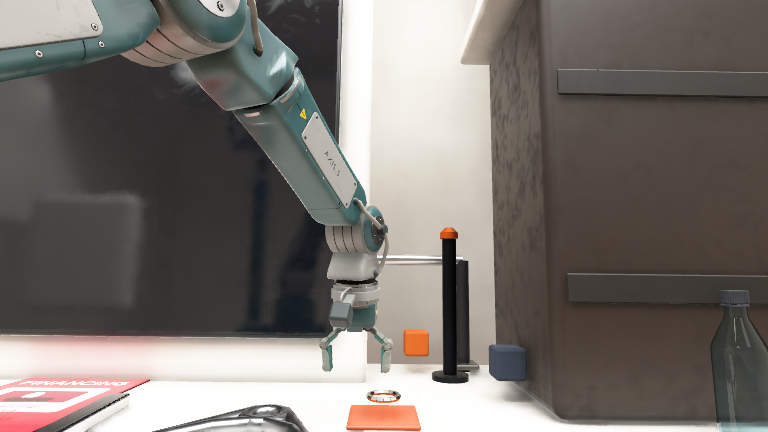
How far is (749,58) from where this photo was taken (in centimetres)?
64.9

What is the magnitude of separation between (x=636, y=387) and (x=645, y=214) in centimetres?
23.7

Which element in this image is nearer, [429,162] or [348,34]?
[348,34]

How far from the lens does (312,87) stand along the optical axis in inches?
33.10

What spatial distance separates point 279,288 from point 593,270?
0.518m

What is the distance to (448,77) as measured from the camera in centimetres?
121.3

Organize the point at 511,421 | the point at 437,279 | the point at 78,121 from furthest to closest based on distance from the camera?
the point at 437,279
the point at 78,121
the point at 511,421

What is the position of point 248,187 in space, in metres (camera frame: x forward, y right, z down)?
(0.811, -0.254, -0.053)

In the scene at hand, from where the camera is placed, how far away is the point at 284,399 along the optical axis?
2.221 feet

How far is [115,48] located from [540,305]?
1.943ft

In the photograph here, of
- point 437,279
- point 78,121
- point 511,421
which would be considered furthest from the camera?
point 437,279

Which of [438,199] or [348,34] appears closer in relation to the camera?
[348,34]

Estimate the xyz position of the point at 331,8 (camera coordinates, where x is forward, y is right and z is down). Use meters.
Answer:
(0.865, -0.105, -0.415)

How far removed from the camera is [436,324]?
111.6 cm

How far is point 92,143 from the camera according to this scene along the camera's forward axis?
820mm

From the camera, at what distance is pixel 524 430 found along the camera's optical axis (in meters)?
0.551

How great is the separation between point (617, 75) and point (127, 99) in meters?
0.861

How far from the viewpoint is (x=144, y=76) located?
0.840 m

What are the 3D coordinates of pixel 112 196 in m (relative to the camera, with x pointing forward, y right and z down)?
(0.806, -0.506, -0.036)

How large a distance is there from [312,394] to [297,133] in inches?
18.00

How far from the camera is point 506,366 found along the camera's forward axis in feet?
2.208

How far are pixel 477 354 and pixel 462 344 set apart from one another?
0.235m

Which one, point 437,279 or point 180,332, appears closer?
point 180,332
